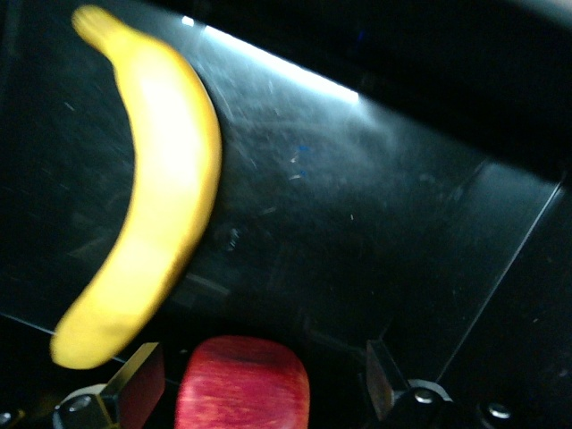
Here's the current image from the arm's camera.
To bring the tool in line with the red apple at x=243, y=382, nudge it left.
